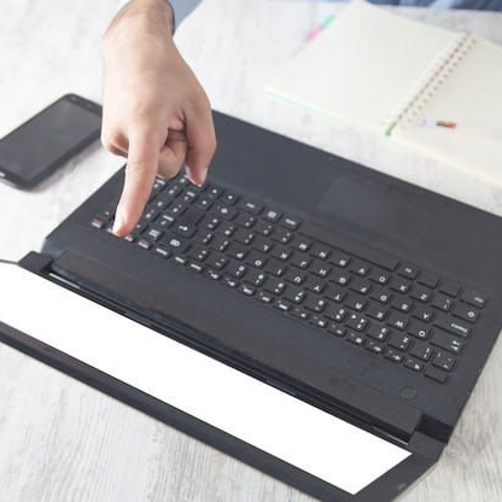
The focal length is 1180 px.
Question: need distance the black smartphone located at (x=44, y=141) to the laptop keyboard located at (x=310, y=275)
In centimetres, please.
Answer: 30.6 cm

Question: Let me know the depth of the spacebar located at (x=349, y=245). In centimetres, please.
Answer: 98.9 cm

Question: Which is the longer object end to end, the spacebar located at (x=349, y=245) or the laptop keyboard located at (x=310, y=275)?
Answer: the laptop keyboard

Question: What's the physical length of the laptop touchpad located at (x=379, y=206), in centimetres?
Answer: 9.7 cm

